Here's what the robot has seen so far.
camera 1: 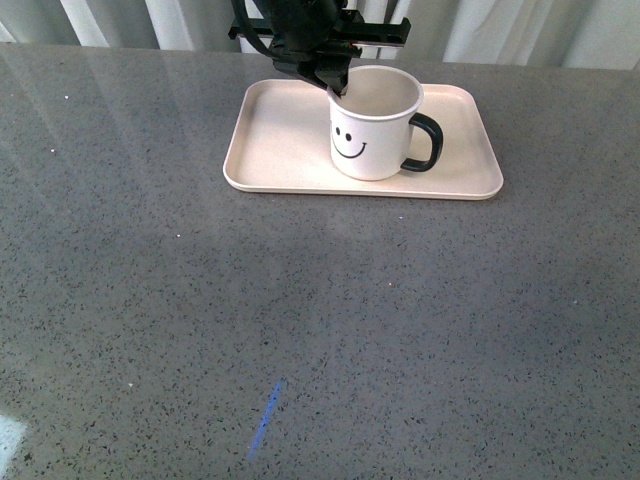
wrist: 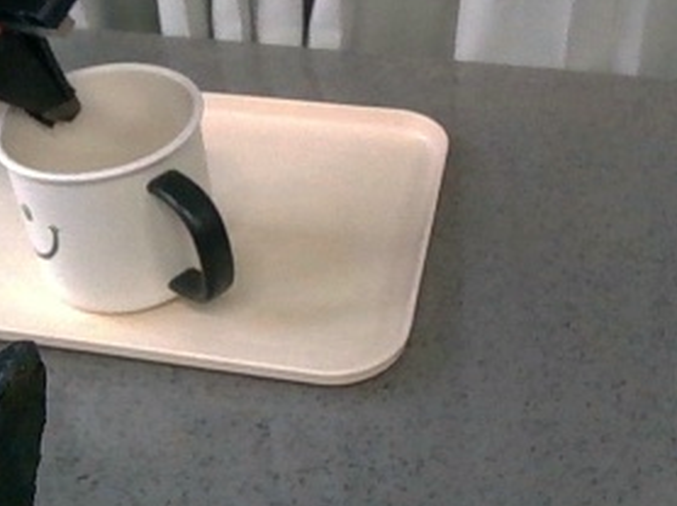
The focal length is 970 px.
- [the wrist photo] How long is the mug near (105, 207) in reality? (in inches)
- Around 5 inches.
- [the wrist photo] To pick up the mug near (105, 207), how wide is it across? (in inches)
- Around 3 inches.
